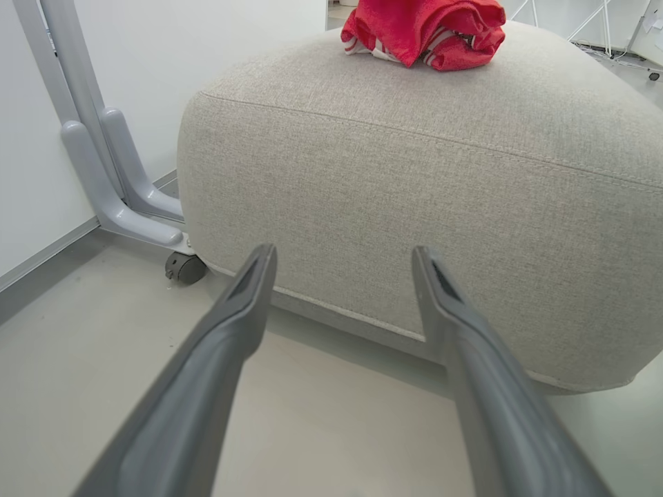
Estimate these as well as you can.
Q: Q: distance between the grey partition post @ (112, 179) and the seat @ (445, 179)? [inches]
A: 20.5 in
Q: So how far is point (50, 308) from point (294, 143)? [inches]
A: 17.8 in
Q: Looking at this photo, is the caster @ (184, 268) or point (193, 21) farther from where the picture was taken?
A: Point (193, 21)
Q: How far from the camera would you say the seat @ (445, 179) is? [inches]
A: 10.6 in
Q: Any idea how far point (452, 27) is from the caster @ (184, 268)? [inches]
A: 18.3 in
